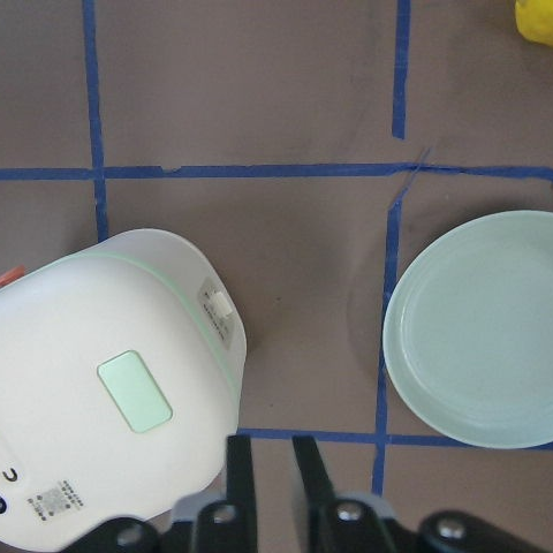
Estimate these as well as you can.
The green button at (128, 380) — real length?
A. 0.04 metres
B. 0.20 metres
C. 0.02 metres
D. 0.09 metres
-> A
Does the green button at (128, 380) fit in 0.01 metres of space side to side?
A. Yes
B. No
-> B
